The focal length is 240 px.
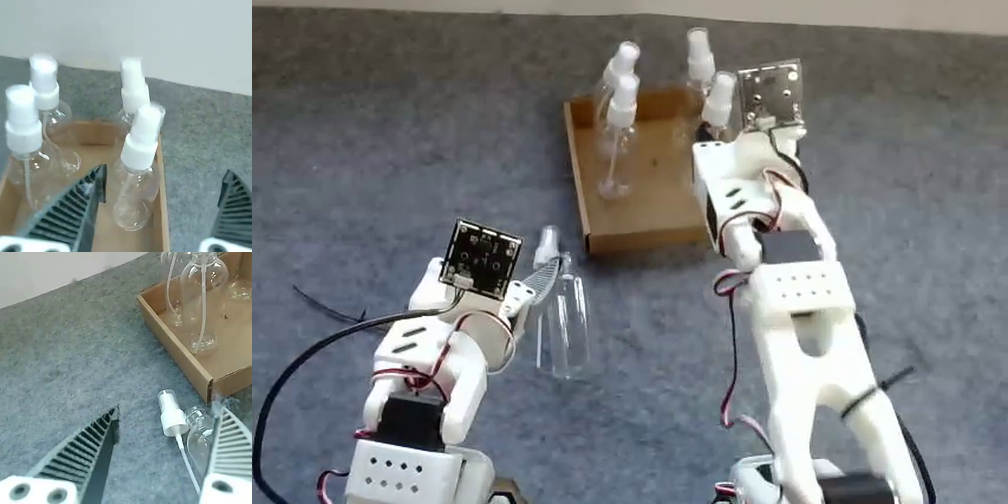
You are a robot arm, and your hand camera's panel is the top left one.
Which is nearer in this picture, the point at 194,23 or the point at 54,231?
the point at 54,231

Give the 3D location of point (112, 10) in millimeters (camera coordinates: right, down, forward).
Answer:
(-19, -156, 322)

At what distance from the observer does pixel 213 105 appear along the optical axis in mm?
359

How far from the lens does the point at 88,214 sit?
0.295ft

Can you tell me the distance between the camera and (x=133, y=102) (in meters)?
0.188

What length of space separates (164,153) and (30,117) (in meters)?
0.188

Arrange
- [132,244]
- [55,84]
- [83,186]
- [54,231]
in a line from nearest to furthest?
[54,231]
[83,186]
[55,84]
[132,244]

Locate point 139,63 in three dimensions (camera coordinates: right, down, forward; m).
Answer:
(0.011, -0.048, 0.183)

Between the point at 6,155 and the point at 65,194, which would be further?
the point at 6,155

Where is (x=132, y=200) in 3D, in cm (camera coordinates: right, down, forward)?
(0.5, 6.1, 19.3)

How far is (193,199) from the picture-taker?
0.264 m

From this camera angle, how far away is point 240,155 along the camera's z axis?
30.3cm

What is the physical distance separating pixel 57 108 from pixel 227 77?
271 millimetres

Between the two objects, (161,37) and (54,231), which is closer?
(54,231)

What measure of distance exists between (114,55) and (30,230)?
33.1 centimetres

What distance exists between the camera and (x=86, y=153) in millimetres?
296

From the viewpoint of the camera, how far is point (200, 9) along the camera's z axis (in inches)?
11.73

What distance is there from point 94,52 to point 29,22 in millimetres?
104

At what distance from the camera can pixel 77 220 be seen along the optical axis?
0.280ft

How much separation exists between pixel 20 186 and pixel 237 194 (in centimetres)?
17.1

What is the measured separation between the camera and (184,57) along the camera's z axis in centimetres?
35.1

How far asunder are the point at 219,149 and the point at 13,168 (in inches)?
9.51

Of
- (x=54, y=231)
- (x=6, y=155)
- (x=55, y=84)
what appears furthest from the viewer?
(x=6, y=155)
